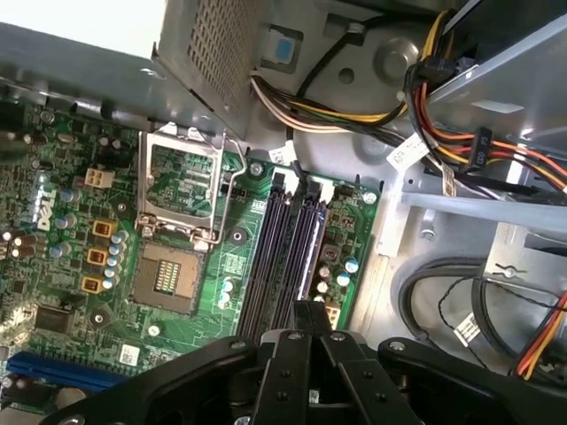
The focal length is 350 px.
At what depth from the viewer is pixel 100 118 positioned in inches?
8.60

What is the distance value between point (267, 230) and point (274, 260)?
0.02 m

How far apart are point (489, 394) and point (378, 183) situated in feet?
0.51

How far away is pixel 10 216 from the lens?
219 millimetres

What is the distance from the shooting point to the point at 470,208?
0.440 feet

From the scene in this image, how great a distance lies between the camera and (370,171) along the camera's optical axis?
8.87 inches

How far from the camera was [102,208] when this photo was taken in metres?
0.22

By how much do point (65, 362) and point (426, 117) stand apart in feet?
0.87

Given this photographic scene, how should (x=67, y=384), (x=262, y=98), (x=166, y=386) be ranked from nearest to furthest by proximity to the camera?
(x=166, y=386), (x=262, y=98), (x=67, y=384)

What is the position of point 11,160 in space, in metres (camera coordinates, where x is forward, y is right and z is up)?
(0.214, -0.168, 0.035)

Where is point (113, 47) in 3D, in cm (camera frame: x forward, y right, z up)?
(7.3, -3.6, 3.5)

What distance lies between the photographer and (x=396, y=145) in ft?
0.69

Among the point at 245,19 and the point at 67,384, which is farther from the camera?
the point at 67,384

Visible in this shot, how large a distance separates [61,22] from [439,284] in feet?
0.79

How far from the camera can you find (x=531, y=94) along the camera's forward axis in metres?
0.13

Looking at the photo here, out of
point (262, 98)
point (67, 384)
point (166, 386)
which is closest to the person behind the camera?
point (166, 386)

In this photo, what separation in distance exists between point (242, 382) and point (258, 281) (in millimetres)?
110

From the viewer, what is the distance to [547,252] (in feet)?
0.58

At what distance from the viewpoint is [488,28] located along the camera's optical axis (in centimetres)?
13.1

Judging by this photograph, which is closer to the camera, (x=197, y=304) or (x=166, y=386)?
(x=166, y=386)

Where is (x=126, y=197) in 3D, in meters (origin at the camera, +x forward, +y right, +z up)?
(0.217, -0.098, 0.012)

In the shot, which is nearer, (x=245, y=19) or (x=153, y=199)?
(x=245, y=19)

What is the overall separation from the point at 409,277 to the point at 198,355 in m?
0.17
